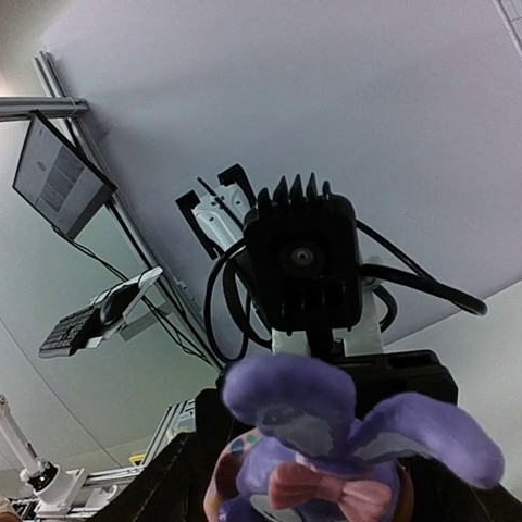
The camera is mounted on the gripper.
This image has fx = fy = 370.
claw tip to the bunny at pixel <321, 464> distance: 3.7 cm
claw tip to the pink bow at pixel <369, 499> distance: 3.6 cm
